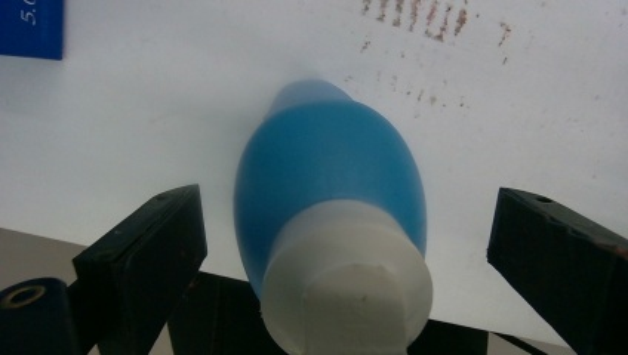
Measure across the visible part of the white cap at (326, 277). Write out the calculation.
True span ≈ 2.8 cm
Opposite edges: (265, 277), (430, 277)
Span in the image = 430 - 265 = 165 px
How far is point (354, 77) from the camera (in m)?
0.229
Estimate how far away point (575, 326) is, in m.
0.069
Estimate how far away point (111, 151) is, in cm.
23.6
